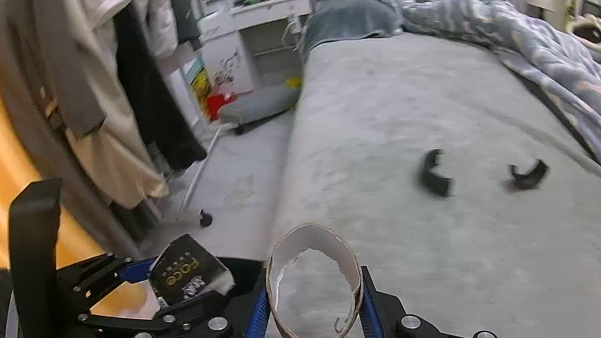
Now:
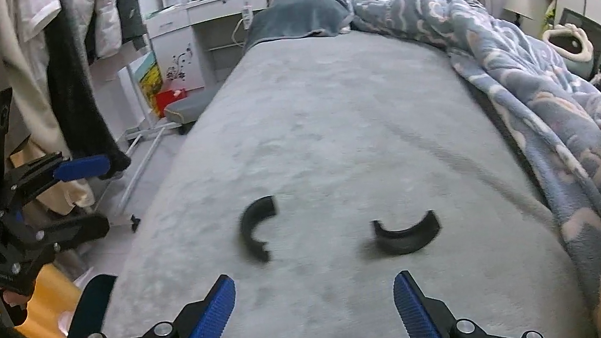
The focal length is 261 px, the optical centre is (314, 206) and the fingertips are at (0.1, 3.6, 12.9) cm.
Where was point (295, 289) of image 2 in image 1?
[475, 212]
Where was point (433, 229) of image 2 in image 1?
[542, 173]
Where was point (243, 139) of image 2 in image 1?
[372, 116]
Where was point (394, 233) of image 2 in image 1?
[521, 175]
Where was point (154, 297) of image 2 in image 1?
[357, 234]
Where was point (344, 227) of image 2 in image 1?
[486, 173]
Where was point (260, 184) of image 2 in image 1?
[412, 146]
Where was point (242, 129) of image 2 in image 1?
[365, 109]
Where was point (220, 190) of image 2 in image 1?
[377, 151]
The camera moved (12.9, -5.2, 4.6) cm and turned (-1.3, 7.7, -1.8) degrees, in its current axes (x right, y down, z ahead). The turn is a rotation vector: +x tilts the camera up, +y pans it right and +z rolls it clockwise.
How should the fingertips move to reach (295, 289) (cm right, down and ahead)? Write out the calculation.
Same point in image 1: (475, 212)
Lens distortion: too large to triangulate
Depth ≈ 17.1 cm
Right of the camera ≈ -1.3 cm
Down from the camera ≈ 5.7 cm
Offset = (right, down, depth) − fingertips = (-1.3, 5.7, 17.1) − (0.1, 3.6, 12.9) = (-1.4, 2.1, 4.2) cm
Would the fingertips close on that exact spot? no
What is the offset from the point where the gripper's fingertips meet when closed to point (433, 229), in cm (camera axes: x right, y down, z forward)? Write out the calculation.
Same point in image 1: (542, 173)
Lens distortion: too large to triangulate
Depth ≈ 17.3 cm
Right of the camera ≈ 8.6 cm
Down from the camera ≈ 1.7 cm
Offset = (right, down, depth) − fingertips = (8.6, 1.7, 17.3) − (0.1, 3.6, 12.9) = (8.5, -1.9, 4.4) cm
Would the fingertips close on that exact spot? no
